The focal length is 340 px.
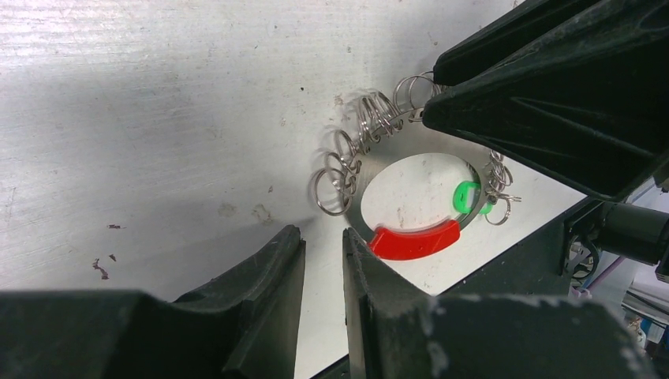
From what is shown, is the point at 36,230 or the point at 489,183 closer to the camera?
the point at 36,230

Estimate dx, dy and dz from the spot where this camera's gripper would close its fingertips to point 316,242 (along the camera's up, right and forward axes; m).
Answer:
(-0.007, -0.003, 0.023)

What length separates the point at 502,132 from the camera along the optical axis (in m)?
0.140

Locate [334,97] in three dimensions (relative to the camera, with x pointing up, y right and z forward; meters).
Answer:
(0.044, 0.001, 0.158)

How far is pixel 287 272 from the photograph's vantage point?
0.105m

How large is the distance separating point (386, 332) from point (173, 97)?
11.1 cm

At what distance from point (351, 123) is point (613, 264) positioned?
56.2 cm

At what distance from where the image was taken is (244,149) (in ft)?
0.456

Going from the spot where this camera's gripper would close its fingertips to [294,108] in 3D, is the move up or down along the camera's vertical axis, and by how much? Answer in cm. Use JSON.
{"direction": "up", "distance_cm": 5.4}

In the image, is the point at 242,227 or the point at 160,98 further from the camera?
the point at 242,227

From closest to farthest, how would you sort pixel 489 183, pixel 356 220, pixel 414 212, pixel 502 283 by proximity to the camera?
1. pixel 356 220
2. pixel 414 212
3. pixel 489 183
4. pixel 502 283

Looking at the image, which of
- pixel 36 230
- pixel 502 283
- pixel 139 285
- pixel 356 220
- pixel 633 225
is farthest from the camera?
pixel 633 225

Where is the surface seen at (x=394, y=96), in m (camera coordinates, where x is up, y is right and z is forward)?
(0.051, 0.032, 0.179)

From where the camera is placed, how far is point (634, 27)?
0.313 ft

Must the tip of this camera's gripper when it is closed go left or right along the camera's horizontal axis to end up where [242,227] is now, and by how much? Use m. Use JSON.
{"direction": "left", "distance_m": 0.034}

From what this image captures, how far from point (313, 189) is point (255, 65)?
61 mm

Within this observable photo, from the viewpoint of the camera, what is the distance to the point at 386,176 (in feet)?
0.622

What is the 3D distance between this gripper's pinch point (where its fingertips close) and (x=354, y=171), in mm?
42

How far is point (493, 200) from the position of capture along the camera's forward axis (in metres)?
0.256

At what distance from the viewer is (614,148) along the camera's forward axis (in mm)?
122

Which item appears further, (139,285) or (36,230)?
(139,285)

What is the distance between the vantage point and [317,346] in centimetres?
19.3

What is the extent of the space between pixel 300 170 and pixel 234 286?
83mm

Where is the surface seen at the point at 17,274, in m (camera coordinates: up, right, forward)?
(-0.025, -0.099, 0.106)

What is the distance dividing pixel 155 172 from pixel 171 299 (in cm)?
5.2

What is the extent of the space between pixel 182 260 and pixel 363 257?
7.7cm

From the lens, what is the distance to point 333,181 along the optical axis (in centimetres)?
16.9
